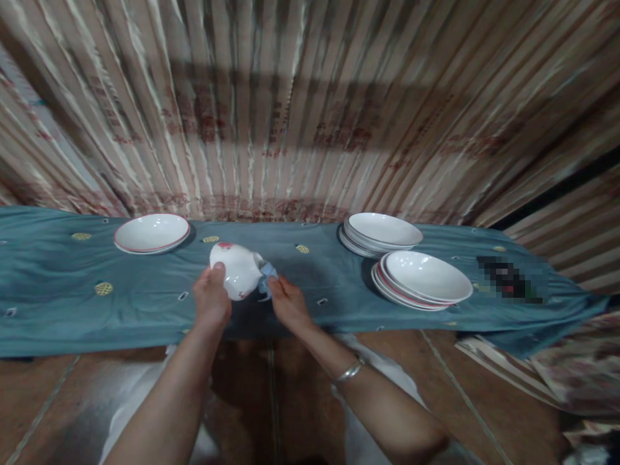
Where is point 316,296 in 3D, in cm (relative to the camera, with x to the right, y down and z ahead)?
(1.0, 18.0, 44.0)

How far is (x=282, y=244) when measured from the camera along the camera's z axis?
21.60 inches

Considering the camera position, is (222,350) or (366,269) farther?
(222,350)

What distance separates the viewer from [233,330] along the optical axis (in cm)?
66.1

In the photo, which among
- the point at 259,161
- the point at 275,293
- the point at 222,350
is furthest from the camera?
the point at 259,161

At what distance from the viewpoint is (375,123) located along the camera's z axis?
0.849 m

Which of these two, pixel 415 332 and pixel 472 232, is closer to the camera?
pixel 472 232

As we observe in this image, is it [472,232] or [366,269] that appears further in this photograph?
[472,232]

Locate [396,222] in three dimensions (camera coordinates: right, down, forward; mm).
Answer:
(218, -33, 597)

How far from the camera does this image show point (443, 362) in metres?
0.835

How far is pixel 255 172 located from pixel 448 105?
78.7 centimetres

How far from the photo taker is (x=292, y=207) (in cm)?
114.2

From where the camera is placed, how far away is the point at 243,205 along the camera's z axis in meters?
1.097

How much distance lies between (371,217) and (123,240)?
0.598m

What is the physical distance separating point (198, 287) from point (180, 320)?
13.6 centimetres

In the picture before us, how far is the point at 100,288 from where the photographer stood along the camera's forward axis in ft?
1.099

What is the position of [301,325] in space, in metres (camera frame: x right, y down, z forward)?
(-0.014, 0.180, 0.298)

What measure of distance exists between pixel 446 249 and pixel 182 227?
77.2 centimetres

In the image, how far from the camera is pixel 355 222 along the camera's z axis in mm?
560

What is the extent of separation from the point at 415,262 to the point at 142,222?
60.1 centimetres

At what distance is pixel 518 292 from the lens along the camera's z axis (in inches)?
25.81

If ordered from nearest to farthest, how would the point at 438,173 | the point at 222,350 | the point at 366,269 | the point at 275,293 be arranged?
the point at 275,293, the point at 366,269, the point at 222,350, the point at 438,173

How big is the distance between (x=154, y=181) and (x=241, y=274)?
94.5 centimetres
